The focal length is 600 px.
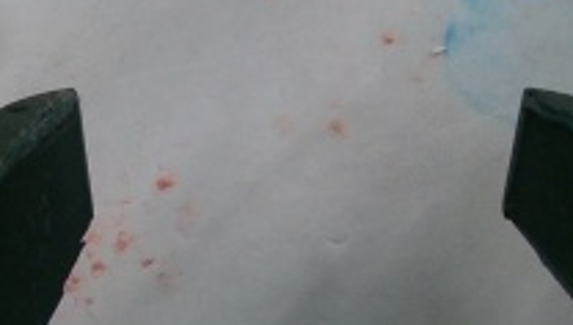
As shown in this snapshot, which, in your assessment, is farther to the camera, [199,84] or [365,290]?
[199,84]

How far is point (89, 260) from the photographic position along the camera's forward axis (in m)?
0.15

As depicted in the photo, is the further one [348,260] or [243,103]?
[243,103]

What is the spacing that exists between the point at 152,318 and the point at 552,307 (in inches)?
3.29

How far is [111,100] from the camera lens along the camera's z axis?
6.73 inches

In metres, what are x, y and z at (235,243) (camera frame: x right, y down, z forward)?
(-0.012, 0.019, 0.139)

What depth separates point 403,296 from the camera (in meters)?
0.12

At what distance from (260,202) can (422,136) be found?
4.1cm

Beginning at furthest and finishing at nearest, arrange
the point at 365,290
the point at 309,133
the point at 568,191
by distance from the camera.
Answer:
the point at 309,133 > the point at 365,290 > the point at 568,191

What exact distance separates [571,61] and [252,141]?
78 mm

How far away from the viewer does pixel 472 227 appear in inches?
5.02

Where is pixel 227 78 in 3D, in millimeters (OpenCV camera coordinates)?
(-16, -23, 165)

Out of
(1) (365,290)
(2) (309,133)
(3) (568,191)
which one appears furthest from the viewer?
(2) (309,133)

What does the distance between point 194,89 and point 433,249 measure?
7.8 cm

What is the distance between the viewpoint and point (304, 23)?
0.17m

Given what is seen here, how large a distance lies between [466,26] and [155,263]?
0.10 meters

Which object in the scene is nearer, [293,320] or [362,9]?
[293,320]

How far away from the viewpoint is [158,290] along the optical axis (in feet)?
0.45

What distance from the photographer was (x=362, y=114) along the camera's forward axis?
148 mm

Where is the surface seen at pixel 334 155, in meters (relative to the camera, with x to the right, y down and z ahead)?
(0.011, -0.002, 0.144)

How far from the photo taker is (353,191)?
0.14 m

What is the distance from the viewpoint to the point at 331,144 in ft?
0.48

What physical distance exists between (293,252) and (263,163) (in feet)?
0.08
